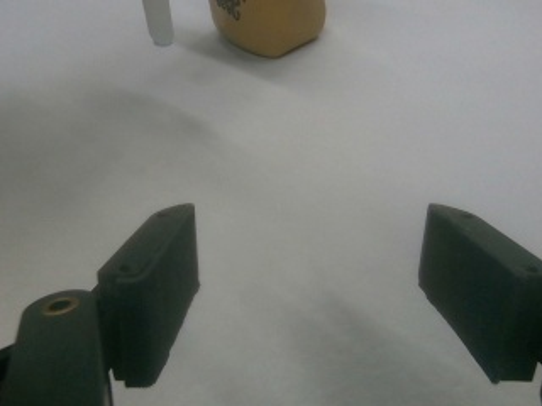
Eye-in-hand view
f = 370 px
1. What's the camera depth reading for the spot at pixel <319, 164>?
0.184 metres
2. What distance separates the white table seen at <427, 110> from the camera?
0.205 metres
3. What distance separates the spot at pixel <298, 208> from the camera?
0.167 metres
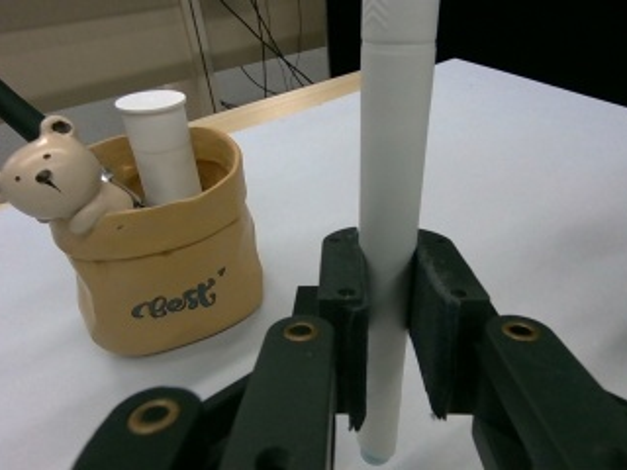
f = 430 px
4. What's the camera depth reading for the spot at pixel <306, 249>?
0.249 metres
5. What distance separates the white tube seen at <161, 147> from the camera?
0.177 metres
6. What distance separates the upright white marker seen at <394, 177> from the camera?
0.083 metres
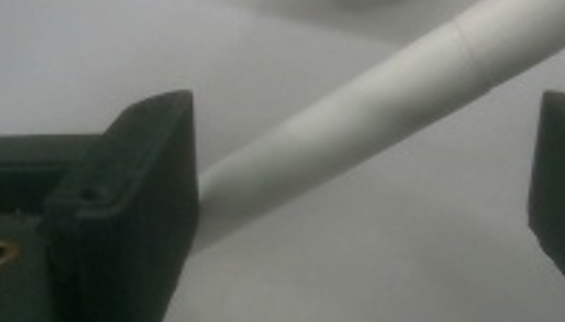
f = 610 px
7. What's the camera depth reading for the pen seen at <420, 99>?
0.094 metres
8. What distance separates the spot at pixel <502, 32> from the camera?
0.087 metres
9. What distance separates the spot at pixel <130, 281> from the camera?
0.071 metres
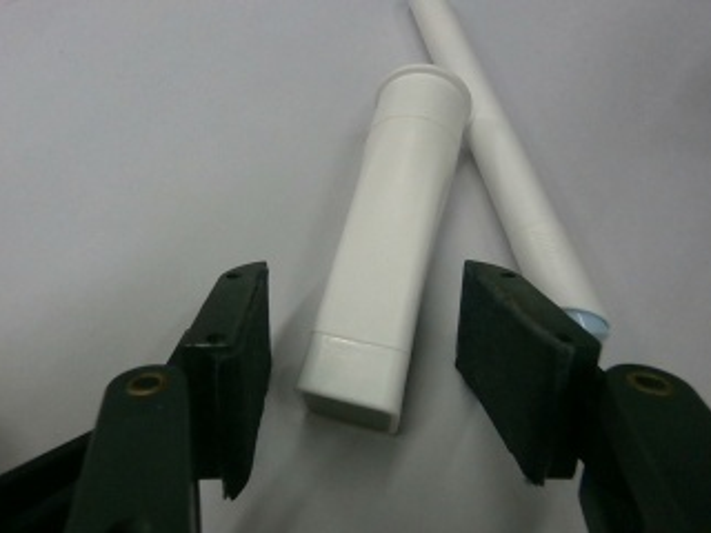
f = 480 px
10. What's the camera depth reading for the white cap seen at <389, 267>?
0.097 metres
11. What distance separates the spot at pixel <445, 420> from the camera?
0.106 metres
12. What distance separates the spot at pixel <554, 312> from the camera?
0.077 metres
